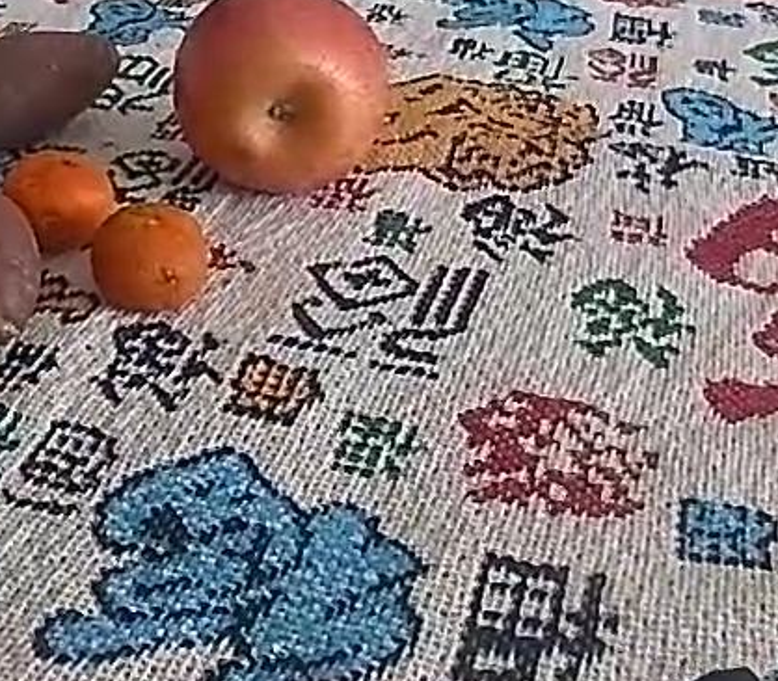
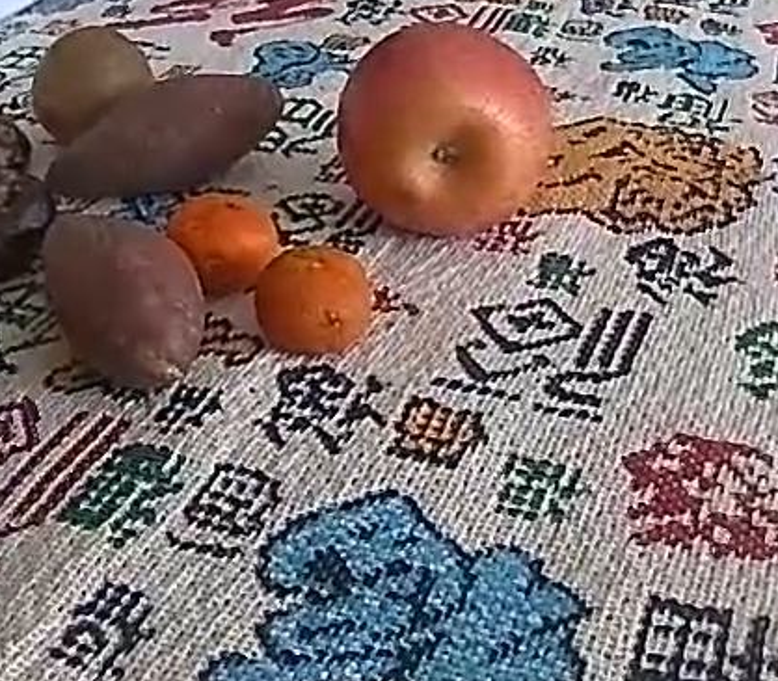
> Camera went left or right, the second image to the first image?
right
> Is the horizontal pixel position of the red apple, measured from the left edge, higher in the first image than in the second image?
no
